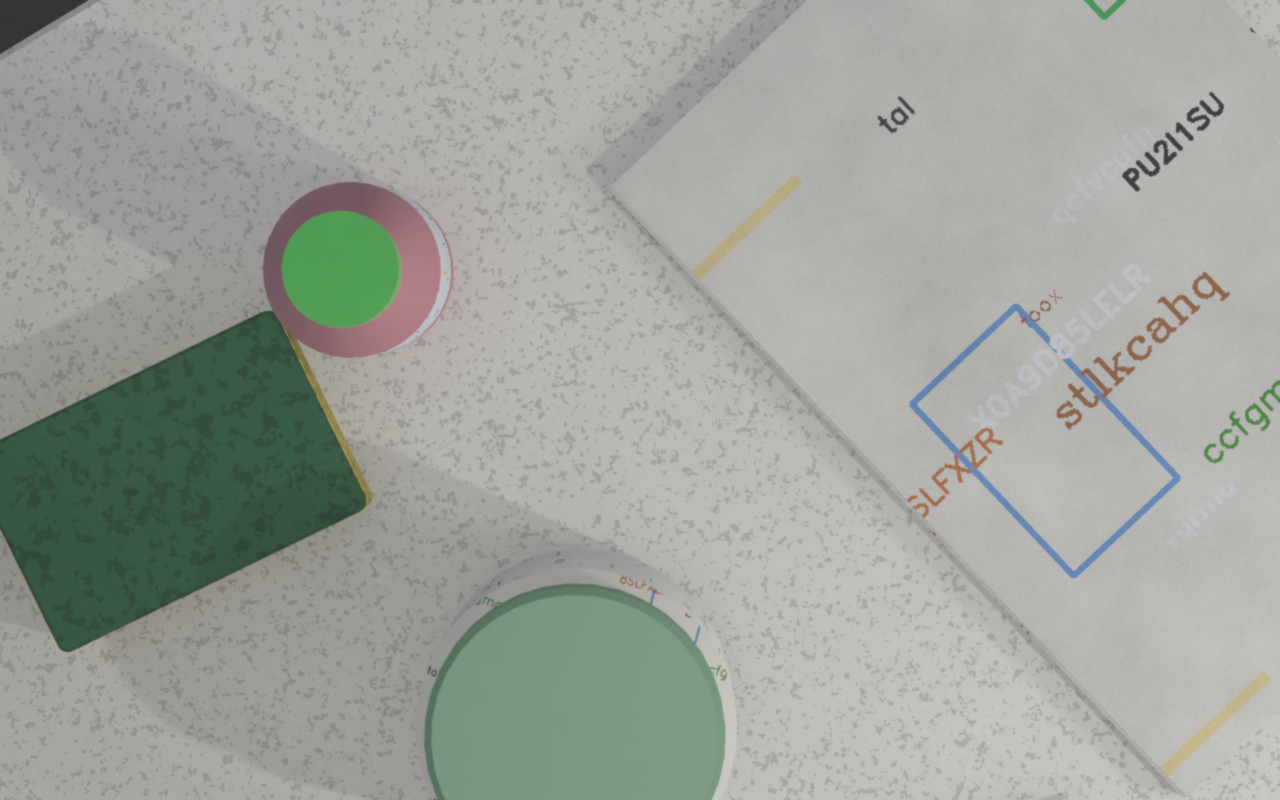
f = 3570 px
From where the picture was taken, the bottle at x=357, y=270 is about 36.1 inches away.
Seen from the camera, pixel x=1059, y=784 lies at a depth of 40.3 inches.
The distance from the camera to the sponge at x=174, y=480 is 39.2 inches.
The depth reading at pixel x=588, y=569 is 37.3 inches.
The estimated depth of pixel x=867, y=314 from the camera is 39.8 inches.
